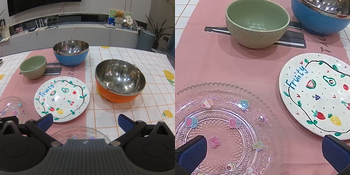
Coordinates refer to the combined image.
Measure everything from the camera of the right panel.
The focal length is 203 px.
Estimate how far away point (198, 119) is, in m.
0.236
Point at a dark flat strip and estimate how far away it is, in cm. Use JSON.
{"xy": [290, 40], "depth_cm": 35.5}
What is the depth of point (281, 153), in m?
0.228
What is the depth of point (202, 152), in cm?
12.6
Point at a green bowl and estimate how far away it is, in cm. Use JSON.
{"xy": [257, 22], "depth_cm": 34.1}
